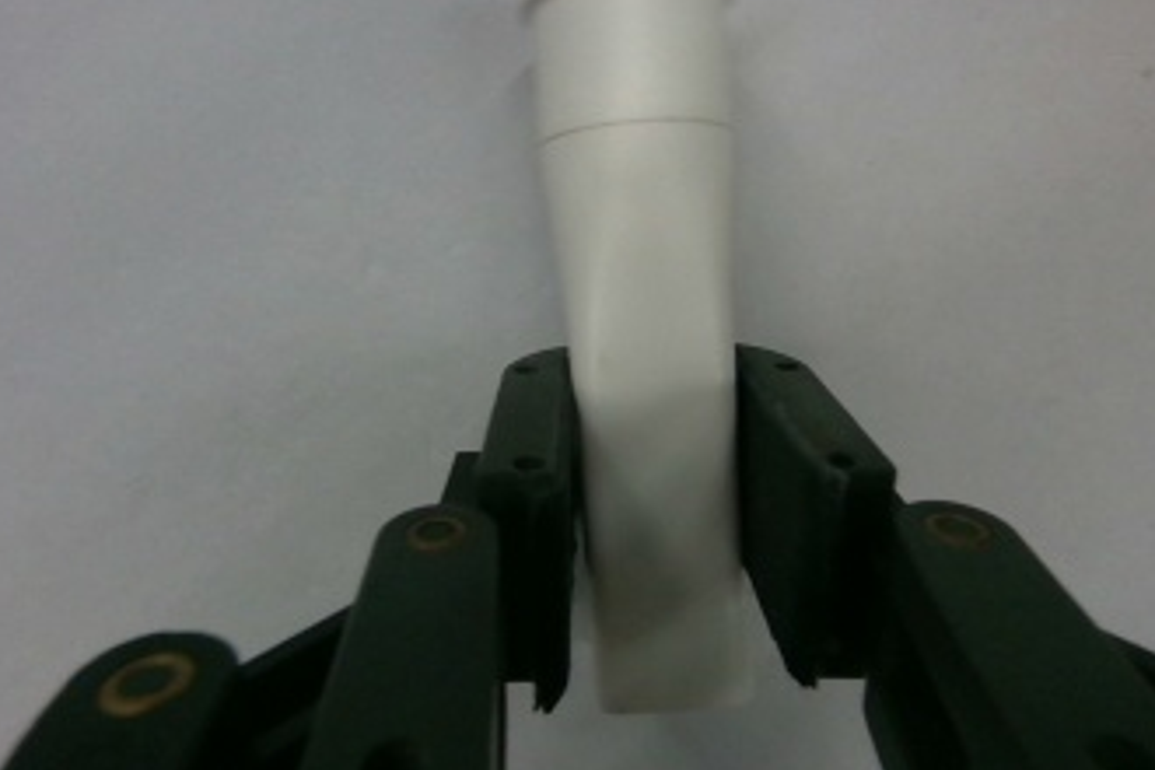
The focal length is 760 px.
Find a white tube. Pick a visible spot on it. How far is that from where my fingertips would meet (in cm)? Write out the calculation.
Where the fingertips would meet: at (652, 407), depth: about 11.4 cm
White tube: at (642, 341), depth: about 8.0 cm
Ahead = object depth - fingertip depth = 8.0 - 11.4 = -3.4 cm
Right of the fingertips: about -0.4 cm
Down from the fingertips: about -0.9 cm
Distance = sqrt(ahead^2 + right^2 + down^2) = sqrt((-3.4)^2 + (-0.4)^2 + (-0.9)^2) = 3.5 cm
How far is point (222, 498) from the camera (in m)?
0.114
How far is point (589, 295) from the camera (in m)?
0.080
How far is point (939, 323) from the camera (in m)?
0.114
